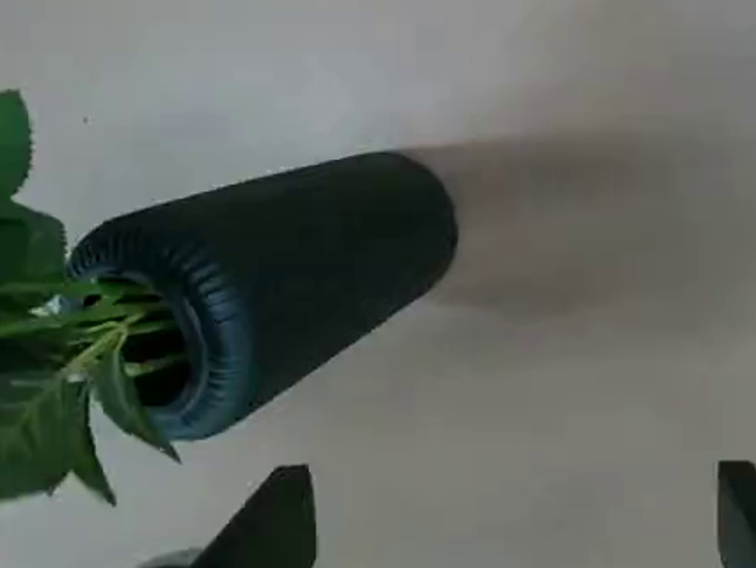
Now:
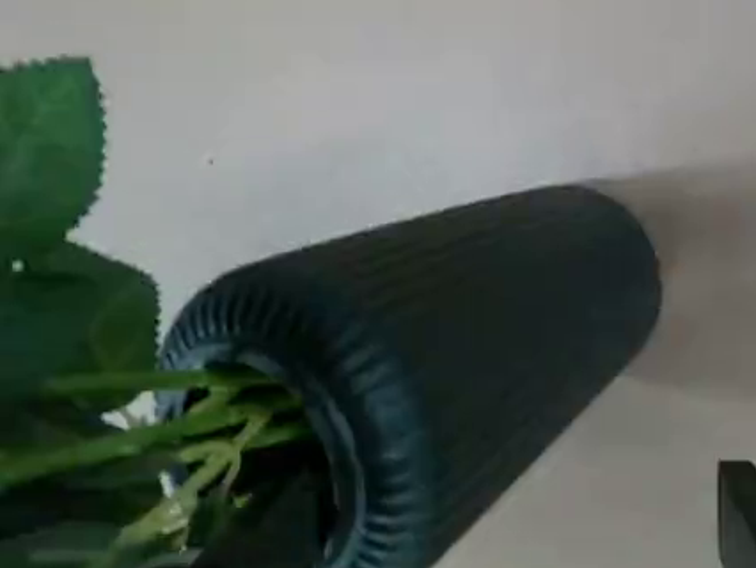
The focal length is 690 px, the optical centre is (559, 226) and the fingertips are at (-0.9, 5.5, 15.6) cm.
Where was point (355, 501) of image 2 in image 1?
[202, 362]
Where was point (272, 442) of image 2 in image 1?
[148, 331]
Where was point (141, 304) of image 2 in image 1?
[53, 239]
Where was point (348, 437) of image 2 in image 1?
[197, 323]
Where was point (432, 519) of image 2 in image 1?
[254, 373]
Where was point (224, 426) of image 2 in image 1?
[113, 316]
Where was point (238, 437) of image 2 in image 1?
[123, 321]
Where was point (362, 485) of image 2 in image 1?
[206, 353]
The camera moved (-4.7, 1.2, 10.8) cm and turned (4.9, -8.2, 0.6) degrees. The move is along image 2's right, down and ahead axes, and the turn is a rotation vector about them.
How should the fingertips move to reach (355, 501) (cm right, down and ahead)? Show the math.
Match in image 1: (202, 362)
Lens distortion: small
Corrected for the turn = (202, 362) rotated by (-4.9, 8.2, -0.6) degrees = (315, 417)
Parallax in y = 417 - 501 = -84 px
Pixels from centre = 417 - 226 = 191 px
Depth = (focal length · move down - pixels from centre · move ahead) / parallax = (690 · 1.2 - 191 · 10.8) / (-84) = (828 - 2062.8) / (-84) = -1234.8 / (-84) = 14.7 cm
Right of the camera = (x - centre x) · depth / focal length = (355 - 559) · 14.7 / 690 = -4.3 cm
Down from the camera = (y - centre y) · depth / focal length = (501 - 226) · 14.7 / 690 = 5.9 cm
From the fingertips = (right, down, depth) - fingertips = (-4.3, 5.9, 14.7) - (-0.9, 5.5, 15.6) = (-3.4, 0.4, -0.9) cm
Between the fingers? maybe
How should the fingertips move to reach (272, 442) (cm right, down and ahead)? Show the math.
Match in image 1: (148, 331)
Lens distortion: small
Corrected for the turn = (148, 331) rotated by (-4.9, 8.2, -0.6) degrees = (268, 386)
Parallax in y = 386 - 442 = -56 px
Pixels from centre = 386 - 226 = 160 px
Depth = (focal length · move down - pixels from centre · move ahead) / parallax = (690 · 1.2 - 160 · 10.8) / (-56) = (828 - 1728) / (-56) = -900 / (-56) = 16.1 cm
Right of the camera = (x - centre x) · depth / focal length = (272 - 559) · 16.1 / 690 = -6.7 cm
Down from the camera = (y - centre y) · depth / focal length = (442 - 226) · 16.1 / 690 = 5.0 cm
From the fingertips = (right, down, depth) - fingertips = (-6.7, 5.0, 16.1) - (-0.9, 5.5, 15.6) = (-5.8, -0.5, 0.5) cm
Between the fingers? no
